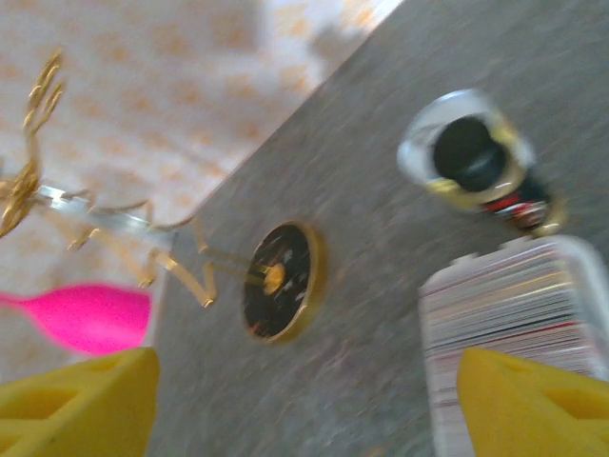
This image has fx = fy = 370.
Check if the spot at pixel (124, 120) is closer to camera than the spot at pixel (530, 159). True or false? False.
For the log: distance between the spot at pixel (271, 390) and the spot at pixel (78, 145)? Roughly 0.618 meters.
Assess if the spot at pixel (273, 130) is at a larger distance from the camera than the spot at pixel (317, 122). True or false? True.
What depth does the camera see the spot at pixel (78, 145) at? Roughly 0.728 meters.
How much is the distance from the spot at pixel (124, 120) to the spot at pixel (376, 300)? Roughly 0.579 meters.
Which has the larger distance to the camera, the spot at pixel (376, 300) or the spot at pixel (271, 390)? The spot at pixel (271, 390).
Estimate how far the spot at pixel (273, 130) lies from the spot at pixel (530, 159) in the physical scene. Roughly 0.494 meters.
